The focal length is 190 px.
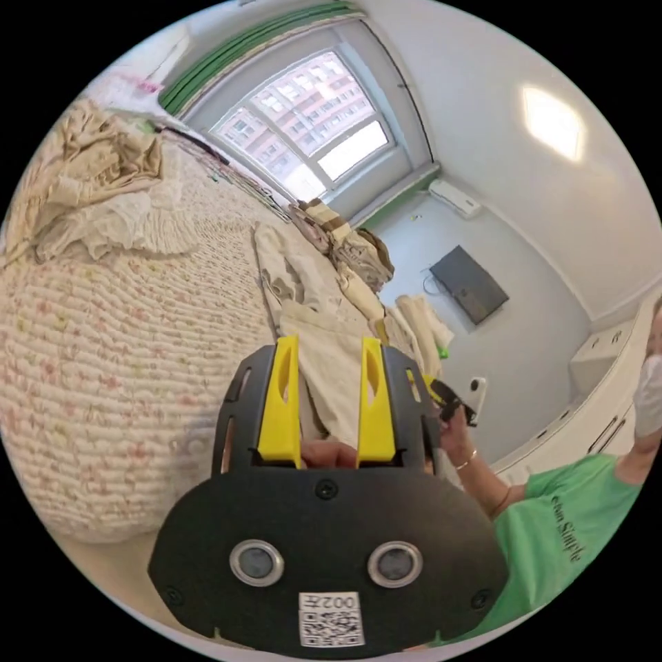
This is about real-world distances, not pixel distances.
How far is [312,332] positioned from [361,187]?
10.023 feet

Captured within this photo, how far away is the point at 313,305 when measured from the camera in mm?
354

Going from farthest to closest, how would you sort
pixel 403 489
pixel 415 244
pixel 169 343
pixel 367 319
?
pixel 415 244, pixel 367 319, pixel 169 343, pixel 403 489

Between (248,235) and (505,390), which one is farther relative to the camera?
(505,390)

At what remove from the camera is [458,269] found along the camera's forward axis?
204.9 cm

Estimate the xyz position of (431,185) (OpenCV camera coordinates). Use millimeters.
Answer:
(1496, -2329, 2224)

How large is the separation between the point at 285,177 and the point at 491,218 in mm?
2796

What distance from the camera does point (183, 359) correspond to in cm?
13.8

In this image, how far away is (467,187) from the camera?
6.293 feet

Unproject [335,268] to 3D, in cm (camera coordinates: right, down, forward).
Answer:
(1.1, -40.3, 108.8)

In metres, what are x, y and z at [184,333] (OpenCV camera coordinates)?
(-0.140, -0.004, 0.151)

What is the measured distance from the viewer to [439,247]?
2.270 m

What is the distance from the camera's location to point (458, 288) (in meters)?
2.046

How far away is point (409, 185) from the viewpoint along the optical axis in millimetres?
2288

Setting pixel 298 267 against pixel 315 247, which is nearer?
pixel 298 267

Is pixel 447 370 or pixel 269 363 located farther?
pixel 447 370

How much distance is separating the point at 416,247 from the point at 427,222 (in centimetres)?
45.8

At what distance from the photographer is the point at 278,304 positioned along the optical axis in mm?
302

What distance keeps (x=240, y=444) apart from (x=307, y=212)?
1132 mm

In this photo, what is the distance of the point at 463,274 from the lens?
79.05 inches

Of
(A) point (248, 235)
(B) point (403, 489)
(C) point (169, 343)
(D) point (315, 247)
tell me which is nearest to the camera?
(B) point (403, 489)

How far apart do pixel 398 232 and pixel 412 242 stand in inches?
12.12

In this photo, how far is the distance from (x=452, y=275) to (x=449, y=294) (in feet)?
0.803
